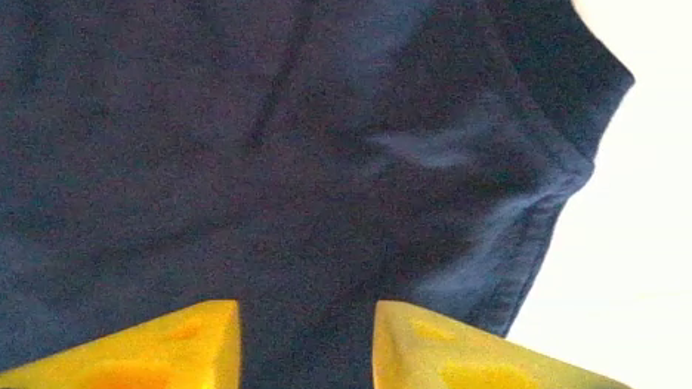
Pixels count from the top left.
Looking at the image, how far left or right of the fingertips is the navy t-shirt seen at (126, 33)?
Close to 6.1 centimeters to the left.
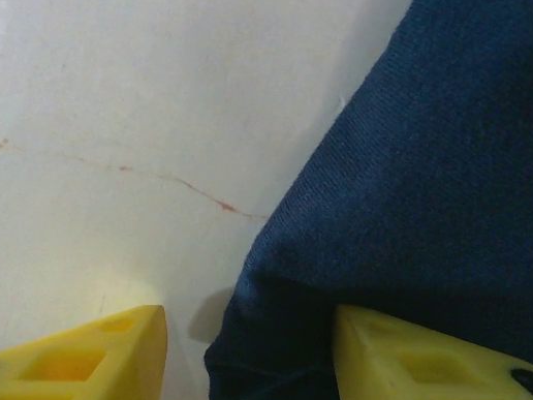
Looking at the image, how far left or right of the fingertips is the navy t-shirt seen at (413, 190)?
Close to 3.1 centimeters to the right.
